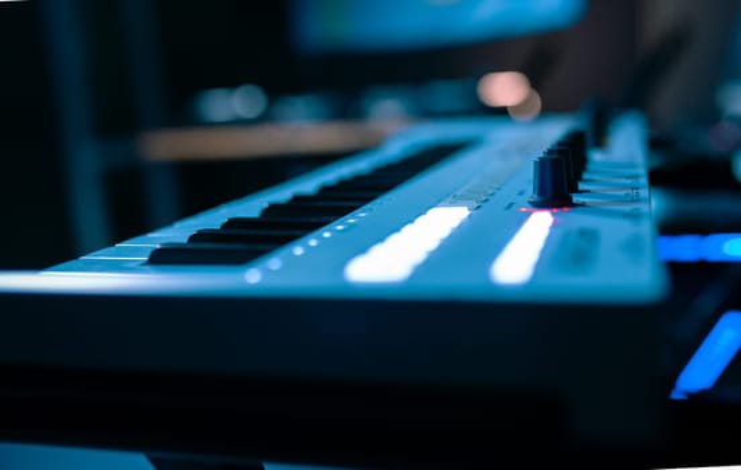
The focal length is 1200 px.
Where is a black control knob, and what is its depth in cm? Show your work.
Location: (549, 183)
Edge pixels: (548, 155), (552, 206)
Span in the image = sqrt((552 - 548)^2 + (206 - 155)^2) = 51 px
Physical span: about 1.7 cm
Depth = focal length * physical span / span in the image = 1200 * 1.7 / 51 = 40.0 cm
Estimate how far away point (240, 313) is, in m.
0.317
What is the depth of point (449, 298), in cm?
30.1
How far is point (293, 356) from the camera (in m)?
0.316
